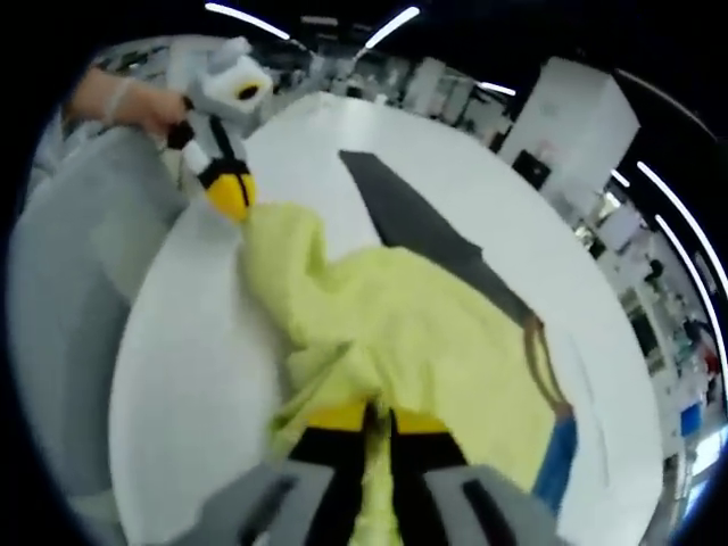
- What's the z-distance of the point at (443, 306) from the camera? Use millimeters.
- 235 millimeters
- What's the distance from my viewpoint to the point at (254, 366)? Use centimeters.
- 15.1 centimeters
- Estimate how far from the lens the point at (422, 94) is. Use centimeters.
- 401.5 centimeters
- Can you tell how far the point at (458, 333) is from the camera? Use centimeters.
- 22.0 centimeters
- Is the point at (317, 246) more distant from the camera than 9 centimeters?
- Yes
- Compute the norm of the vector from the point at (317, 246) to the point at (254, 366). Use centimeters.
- 11.3 centimeters
